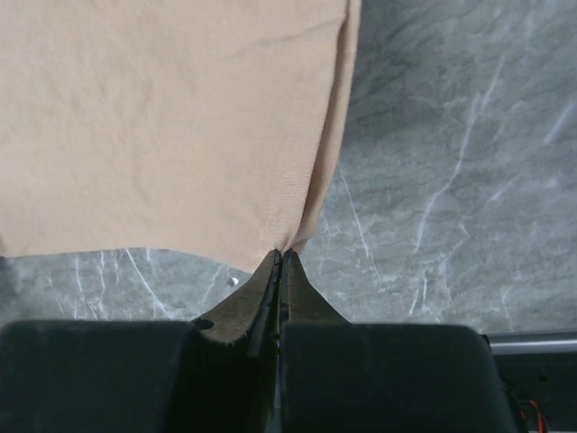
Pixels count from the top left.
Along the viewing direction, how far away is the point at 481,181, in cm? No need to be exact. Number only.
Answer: 23
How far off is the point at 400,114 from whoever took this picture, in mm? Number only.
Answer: 222
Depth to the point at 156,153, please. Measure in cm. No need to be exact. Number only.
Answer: 27
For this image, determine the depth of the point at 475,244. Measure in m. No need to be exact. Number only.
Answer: 0.24
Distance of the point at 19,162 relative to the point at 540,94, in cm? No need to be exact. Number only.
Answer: 40
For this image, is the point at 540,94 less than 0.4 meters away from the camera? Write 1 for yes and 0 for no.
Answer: 1
